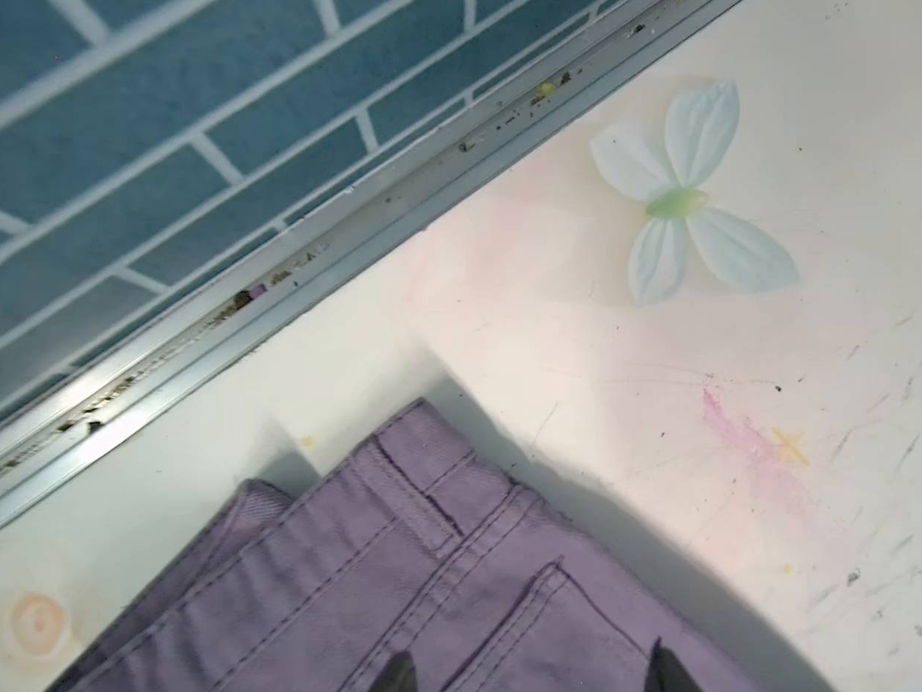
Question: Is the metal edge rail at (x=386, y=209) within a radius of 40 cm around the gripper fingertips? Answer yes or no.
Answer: yes

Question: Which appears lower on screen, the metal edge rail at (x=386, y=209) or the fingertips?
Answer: the fingertips

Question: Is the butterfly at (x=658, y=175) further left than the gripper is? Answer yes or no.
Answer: no

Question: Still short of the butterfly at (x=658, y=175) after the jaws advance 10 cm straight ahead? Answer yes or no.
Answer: yes

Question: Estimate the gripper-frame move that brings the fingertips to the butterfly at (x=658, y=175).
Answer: right 6.2 cm; up 5.3 cm; forward 20.0 cm

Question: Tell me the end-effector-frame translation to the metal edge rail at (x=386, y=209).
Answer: left 7.2 cm; up 4.1 cm; forward 18.1 cm

